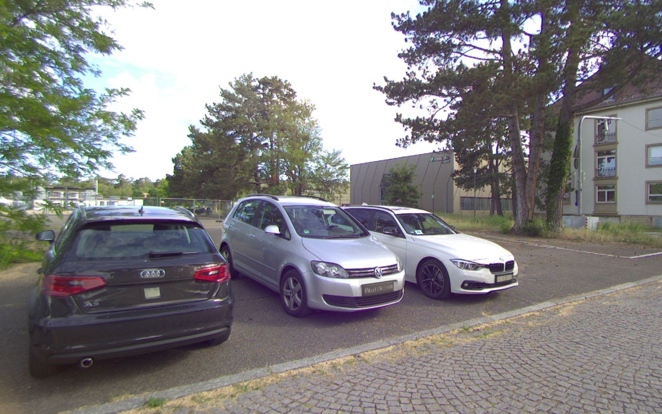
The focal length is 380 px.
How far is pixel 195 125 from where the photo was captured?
46830 mm

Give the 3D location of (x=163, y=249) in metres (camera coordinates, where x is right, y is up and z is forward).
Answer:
(-1.52, -0.37, 3.48)

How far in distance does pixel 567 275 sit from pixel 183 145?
245ft

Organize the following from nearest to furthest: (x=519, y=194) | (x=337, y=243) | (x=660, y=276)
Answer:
(x=337, y=243) < (x=660, y=276) < (x=519, y=194)

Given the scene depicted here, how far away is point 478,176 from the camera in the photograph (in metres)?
41.7

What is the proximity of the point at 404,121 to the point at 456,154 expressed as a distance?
3506 centimetres

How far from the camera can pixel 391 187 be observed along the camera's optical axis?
158 ft

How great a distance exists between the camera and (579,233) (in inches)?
655

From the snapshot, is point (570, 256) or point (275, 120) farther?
point (275, 120)

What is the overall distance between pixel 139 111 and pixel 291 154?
31.8 meters

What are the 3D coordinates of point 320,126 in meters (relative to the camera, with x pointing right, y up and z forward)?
(-1.34, 9.96, 49.32)

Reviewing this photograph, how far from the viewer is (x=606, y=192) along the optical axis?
143 ft

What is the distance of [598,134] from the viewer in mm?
42546

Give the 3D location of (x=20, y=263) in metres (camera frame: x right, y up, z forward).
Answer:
(-6.34, -1.09, 7.86)

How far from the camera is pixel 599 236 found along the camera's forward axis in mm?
16015

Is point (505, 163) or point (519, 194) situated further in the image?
point (505, 163)

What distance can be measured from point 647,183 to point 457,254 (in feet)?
150

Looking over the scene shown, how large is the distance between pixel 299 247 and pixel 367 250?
0.96 meters

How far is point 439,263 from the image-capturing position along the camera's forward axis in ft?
20.7

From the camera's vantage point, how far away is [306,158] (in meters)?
45.0

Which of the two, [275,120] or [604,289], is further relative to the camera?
[275,120]

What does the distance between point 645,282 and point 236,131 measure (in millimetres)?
51657

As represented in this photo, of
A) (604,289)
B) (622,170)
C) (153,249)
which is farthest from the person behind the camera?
(622,170)
